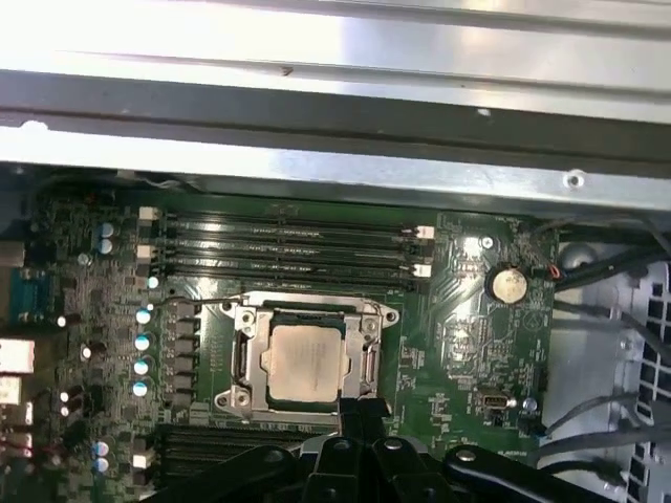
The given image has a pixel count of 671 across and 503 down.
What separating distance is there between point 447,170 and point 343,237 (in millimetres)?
151

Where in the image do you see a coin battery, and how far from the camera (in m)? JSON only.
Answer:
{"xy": [509, 284], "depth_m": 0.241}

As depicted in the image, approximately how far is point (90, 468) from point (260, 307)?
0.142 metres

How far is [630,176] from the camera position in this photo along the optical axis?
92 mm

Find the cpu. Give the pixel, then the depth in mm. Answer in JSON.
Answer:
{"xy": [305, 362], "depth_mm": 236}

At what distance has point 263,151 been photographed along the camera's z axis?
0.291 feet

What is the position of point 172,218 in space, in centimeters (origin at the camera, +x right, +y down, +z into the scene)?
(-9.2, -2.2, 23.5)

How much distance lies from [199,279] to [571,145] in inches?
7.98

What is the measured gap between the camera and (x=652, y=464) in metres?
0.243

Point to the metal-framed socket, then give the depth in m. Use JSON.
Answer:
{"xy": [241, 362], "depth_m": 0.239}

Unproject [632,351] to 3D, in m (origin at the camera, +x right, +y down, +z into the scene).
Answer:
(0.190, 0.060, 0.262)

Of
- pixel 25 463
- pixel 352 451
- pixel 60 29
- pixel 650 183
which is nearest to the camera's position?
pixel 650 183

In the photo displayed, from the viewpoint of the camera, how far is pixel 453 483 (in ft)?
0.357

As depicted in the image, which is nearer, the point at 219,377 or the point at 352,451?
the point at 352,451

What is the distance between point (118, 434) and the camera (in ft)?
0.800

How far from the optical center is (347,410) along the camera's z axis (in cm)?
14.7

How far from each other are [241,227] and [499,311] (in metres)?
0.160

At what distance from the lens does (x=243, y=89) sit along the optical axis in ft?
0.283

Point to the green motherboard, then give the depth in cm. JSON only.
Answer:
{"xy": [462, 335], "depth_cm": 24.7}

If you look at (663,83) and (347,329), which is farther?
(663,83)

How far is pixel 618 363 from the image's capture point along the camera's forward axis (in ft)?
0.870
